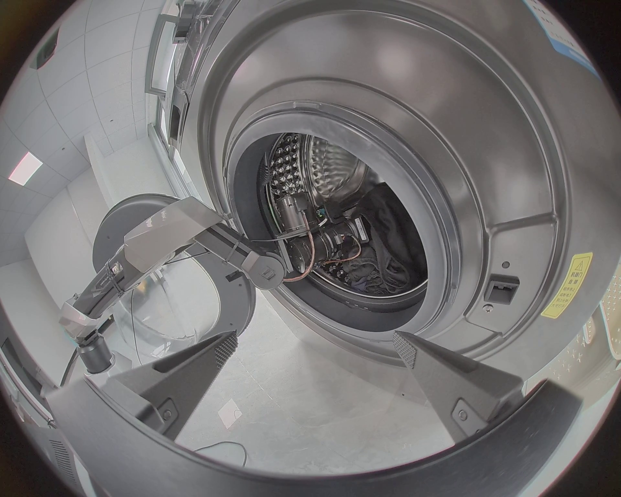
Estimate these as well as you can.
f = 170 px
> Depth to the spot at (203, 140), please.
Approx. 7.6 inches.
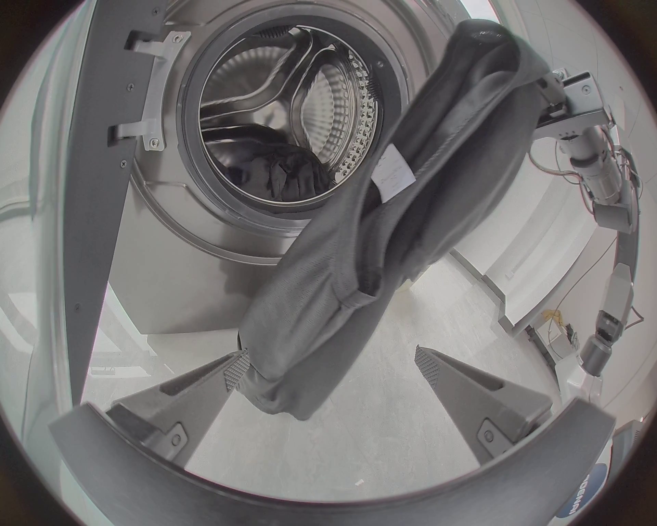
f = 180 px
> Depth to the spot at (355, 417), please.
Approx. 13.7 inches.
